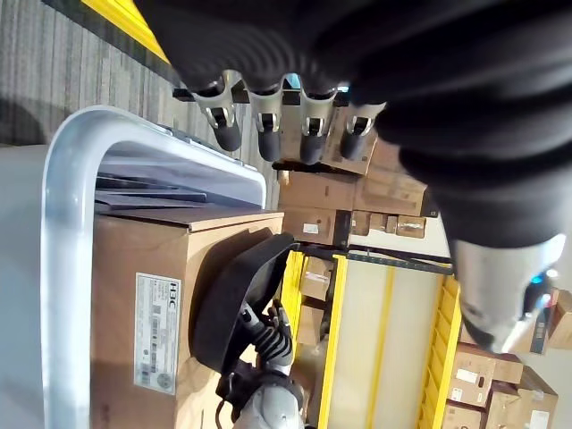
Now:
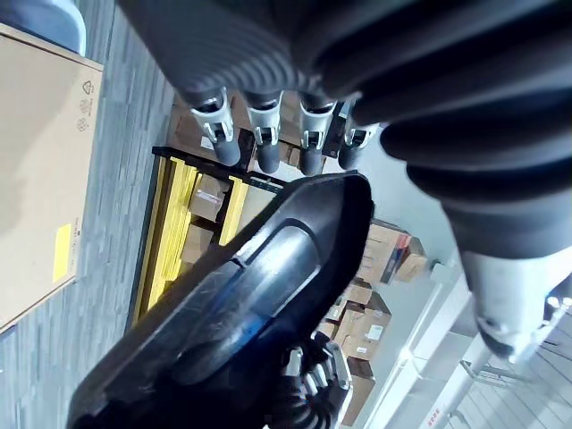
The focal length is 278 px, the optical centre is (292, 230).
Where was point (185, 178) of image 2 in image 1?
[294, 262]
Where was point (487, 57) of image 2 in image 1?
on the gripper
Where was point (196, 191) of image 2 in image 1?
[304, 273]
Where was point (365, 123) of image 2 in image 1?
on the gripper
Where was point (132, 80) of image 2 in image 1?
hidden
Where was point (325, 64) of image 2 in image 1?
on the gripper
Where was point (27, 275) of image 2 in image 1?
hidden
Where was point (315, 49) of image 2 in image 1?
on the gripper
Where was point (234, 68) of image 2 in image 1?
on the gripper
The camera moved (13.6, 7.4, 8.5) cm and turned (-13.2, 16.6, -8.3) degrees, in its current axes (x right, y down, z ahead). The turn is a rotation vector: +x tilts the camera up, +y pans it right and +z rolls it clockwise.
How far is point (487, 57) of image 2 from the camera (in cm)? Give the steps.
In image 1: it moves with the camera, so can't triangulate
Estimated depth ≈ 4.6 cm
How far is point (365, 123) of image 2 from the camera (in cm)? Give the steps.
In image 1: it moves with the camera, so can't triangulate
Estimated depth ≈ 7.5 cm
